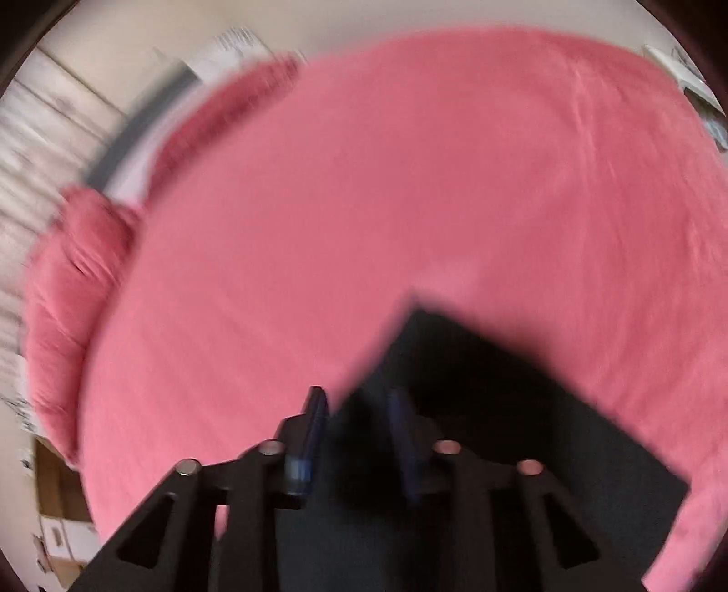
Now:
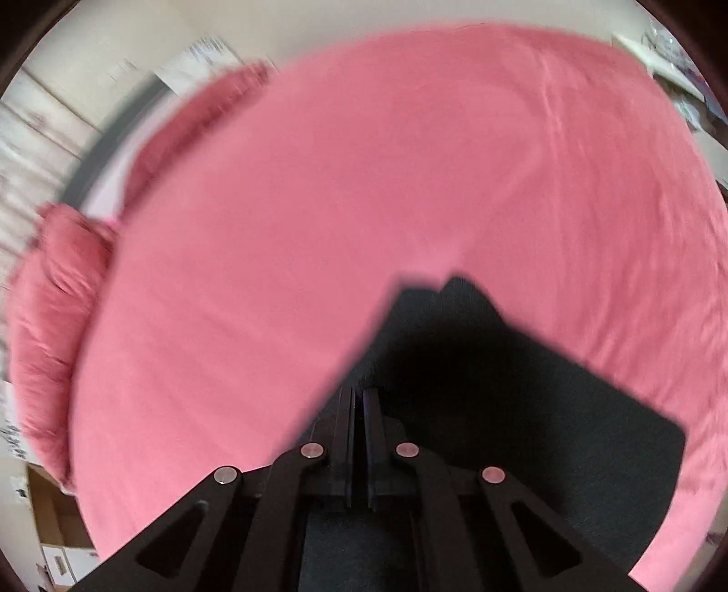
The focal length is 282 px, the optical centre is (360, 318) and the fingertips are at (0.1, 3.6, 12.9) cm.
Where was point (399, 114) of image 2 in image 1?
[427, 120]
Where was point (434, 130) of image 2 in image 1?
[462, 141]
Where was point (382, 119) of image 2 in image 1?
[410, 125]
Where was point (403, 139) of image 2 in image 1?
[430, 148]
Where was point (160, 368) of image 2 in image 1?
[173, 360]
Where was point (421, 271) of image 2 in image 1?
[434, 289]
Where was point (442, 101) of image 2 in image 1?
[470, 108]
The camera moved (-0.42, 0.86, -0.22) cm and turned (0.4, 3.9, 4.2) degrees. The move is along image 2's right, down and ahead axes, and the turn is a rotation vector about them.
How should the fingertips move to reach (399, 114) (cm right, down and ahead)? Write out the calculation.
Same point in image 1: (427, 120)
Lens distortion: too large to triangulate
Depth by eye ≈ 22.0 cm
Right of the camera ≈ 3.8 cm
Down from the camera ≈ -19.9 cm
Offset = (right, down, depth) − fingertips = (3.8, -19.9, 22.0) − (0.1, 3.6, 12.9) = (3.7, -23.5, 9.1) cm
Between the fingers? no
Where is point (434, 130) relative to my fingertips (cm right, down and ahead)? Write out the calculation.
Same point in image 1: (462, 141)
Lens distortion: large, but it has little effect on this depth
With the camera's turn undone = (462, 141) rotated by (-0.4, -3.9, -4.2) degrees = (428, 141)
Parallax in y = 141 − 130 = 11 px
Pixels from centre = 141 − 318 = -177 px
Depth = (focal length × move down − pixels from centre × move ahead) / parallax = (282 × 0.86 − (-177) × (-0.22)) / 11 = (242.52 − 38.94) / 11 = 203.58 / 11 = 18.5 cm
Right of the camera ≈ 6.0 cm
Down from the camera ≈ -15.1 cm
Offset = (right, down, depth) − fingertips = (6.0, -15.1, 18.5) − (0.1, 3.6, 12.9) = (5.9, -18.7, 5.6) cm
Between the fingers? no
